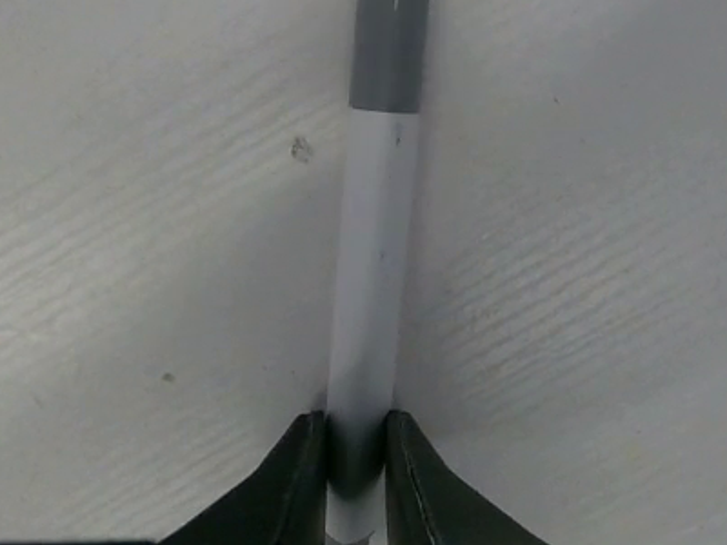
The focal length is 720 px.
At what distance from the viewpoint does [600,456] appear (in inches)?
5.93

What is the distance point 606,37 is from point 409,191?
0.146ft

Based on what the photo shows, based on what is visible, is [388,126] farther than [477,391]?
No

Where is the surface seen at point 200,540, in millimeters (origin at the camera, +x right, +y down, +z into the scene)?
(-19, 32, 83)

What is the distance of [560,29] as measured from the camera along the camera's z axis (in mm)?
130

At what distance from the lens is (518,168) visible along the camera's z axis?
136 millimetres

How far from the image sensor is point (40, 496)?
0.154 metres

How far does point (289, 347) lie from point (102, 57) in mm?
65

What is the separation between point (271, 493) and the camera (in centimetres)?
9.8

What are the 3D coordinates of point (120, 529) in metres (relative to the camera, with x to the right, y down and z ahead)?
(-0.054, 0.058, 0.156)

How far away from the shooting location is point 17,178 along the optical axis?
13.8cm

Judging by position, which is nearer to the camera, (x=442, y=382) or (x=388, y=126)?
(x=388, y=126)

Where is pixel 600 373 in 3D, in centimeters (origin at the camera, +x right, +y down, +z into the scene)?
(4.9, 2.1, 14.6)

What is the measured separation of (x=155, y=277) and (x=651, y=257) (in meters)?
0.098

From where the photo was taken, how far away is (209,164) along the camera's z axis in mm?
137

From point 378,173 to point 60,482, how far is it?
9.7 centimetres

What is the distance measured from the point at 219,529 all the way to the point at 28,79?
9.3 cm

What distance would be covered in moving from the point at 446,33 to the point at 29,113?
0.078 meters

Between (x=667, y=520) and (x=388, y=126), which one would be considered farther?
(x=667, y=520)

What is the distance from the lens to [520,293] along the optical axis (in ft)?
0.467

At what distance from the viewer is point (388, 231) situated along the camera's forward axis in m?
0.131
